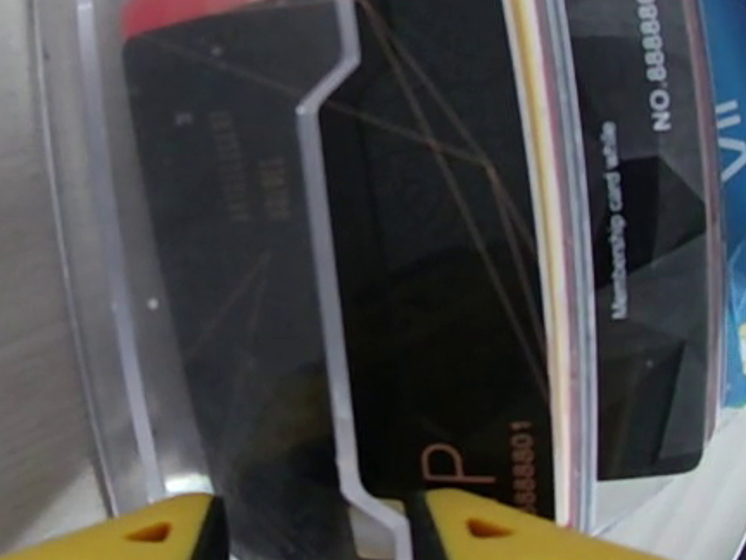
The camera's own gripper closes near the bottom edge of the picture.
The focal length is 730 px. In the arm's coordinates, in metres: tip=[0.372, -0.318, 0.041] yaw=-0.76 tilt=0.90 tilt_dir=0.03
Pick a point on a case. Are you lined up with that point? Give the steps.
Case: pixel (88, 189)
Spot straight below the gripper: (308, 543)
Gap right in the picture: about -0.019 m
Gap up in the picture: about 0.049 m
Picture right, in the arm's axes = (cos(yaw), sin(yaw)) = (cos(-0.76), sin(-0.76)) = (0.725, -0.689)
Picture up, in the arm's axes = (-sin(yaw), cos(yaw)) = (0.689, 0.725)
Move = gap right * picture right + gap up * picture up = -0.019 * (0.725, -0.689) + 0.049 * (0.689, 0.725) = (0.020, 0.049) m
Goal = tip + move = (0.372, -0.318) + (0.020, 0.049) = (0.392, -0.269) m
Distance to move = sqrt(0.020^2 + 0.049^2) = 0.053 m
Lined up (within 0.02 m)? 0.053 >= 0.02, so no
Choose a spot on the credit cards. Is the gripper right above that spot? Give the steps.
Credit cards: pixel (425, 189)
Spot straight below the gripper: (308, 543)
Gap right in the picture: about -0.002 m
Gap up in the picture: about 0.046 m
Picture right, in the arm's axes = (cos(yaw), sin(yaw)) = (cos(-0.76), sin(-0.76)) = (0.725, -0.689)
Picture up, in the arm's axes = (-sin(yaw), cos(yaw)) = (0.689, 0.725)
Move = gap right * picture right + gap up * picture up = -0.002 * (0.725, -0.689) + 0.046 * (0.689, 0.725) = (0.030, 0.035) m
Goal = tip + move = (0.372, -0.318) + (0.030, 0.035) = (0.402, -0.283) m
Distance to move = sqrt(0.030^2 + 0.035^2) = 0.046 m
Lined up (within 0.02 m)? 0.046 >= 0.02, so no
